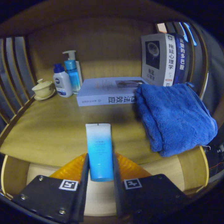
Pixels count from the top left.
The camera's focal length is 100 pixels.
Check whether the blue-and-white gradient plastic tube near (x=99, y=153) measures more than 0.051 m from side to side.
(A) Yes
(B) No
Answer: B
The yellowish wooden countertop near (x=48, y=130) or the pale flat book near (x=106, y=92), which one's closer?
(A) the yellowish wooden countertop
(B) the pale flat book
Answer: A
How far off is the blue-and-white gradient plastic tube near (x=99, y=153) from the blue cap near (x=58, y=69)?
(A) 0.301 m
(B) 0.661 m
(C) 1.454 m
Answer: A
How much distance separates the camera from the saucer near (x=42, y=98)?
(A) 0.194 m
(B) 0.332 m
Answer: B
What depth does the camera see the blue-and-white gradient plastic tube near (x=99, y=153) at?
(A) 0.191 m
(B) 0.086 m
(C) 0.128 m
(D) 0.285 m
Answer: C
